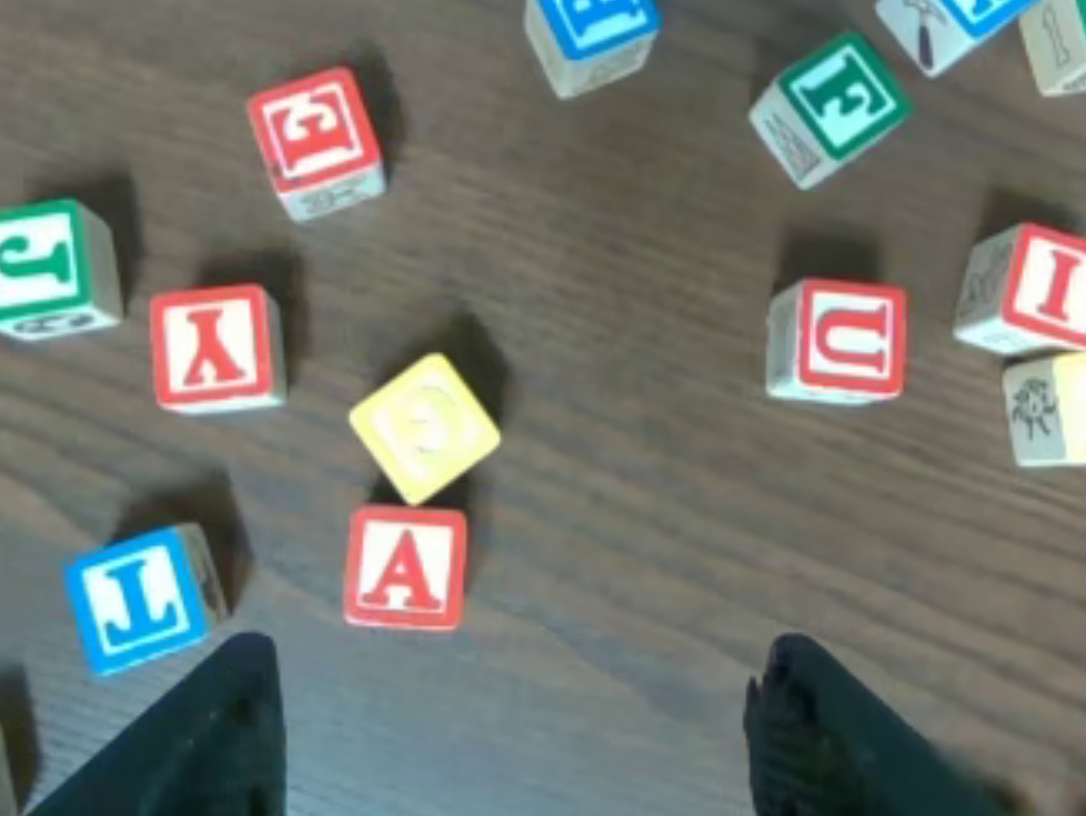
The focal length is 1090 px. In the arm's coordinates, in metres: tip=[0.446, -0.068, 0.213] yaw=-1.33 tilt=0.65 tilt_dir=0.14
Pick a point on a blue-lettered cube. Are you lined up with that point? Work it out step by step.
Blue-lettered cube: at (148, 597)
Spot straight below the gripper: (447, 578)
Gap right in the image ≈ -0.077 m
Gap up in the image ≈ -0.006 m
Image right, in the arm's axes = (cos(yaw), sin(yaw)) = (cos(-1.33), sin(-1.33)) = (0.238, -0.971)
Image up, in the arm's axes = (-sin(yaw), cos(yaw)) = (0.971, 0.238)
Move = gap right * image right + gap up * image up = -0.077 * (0.238, -0.971) + (-0.006) * (0.971, 0.238) = (-0.024, 0.073) m
Goal = tip + move = (0.446, -0.068) + (-0.024, 0.073) = (0.422, 0.005) m
Distance to move = sqrt((-0.024)^2 + 0.073^2) = 0.077 m
Lined up (within 0.02 m)? 0.077 >= 0.02, so no
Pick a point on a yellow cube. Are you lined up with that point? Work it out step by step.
Yellow cube: at (431, 421)
Spot straight below the gripper: (447, 578)
Gap right in the image ≈ -0.006 m
Gap up in the image ≈ 0.040 m
Image right, in the arm's axes = (cos(yaw), sin(yaw)) = (cos(-1.33), sin(-1.33)) = (0.238, -0.971)
Image up, in the arm's axes = (-sin(yaw), cos(yaw)) = (0.971, 0.238)
Move = gap right * image right + gap up * image up = -0.006 * (0.238, -0.971) + 0.040 * (0.971, 0.238) = (0.037, 0.015) m
Goal = tip + move = (0.446, -0.068) + (0.037, 0.015) = (0.483, -0.053) m
Distance to move = sqrt(0.037^2 + 0.015^2) = 0.040 m
Lined up (within 0.02 m)? 0.040 >= 0.02, so no
